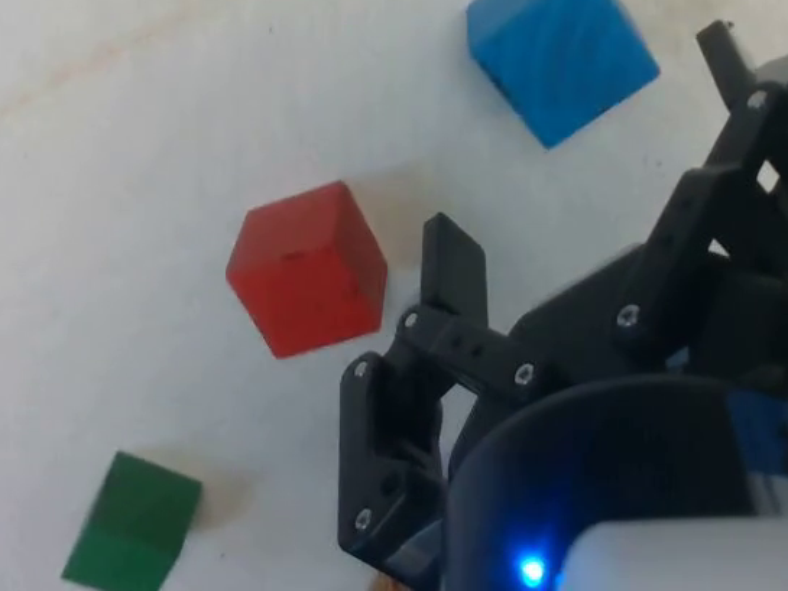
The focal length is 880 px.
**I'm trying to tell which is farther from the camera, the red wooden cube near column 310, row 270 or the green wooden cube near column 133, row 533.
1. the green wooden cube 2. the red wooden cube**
1.

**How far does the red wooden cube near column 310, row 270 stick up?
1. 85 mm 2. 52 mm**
2.

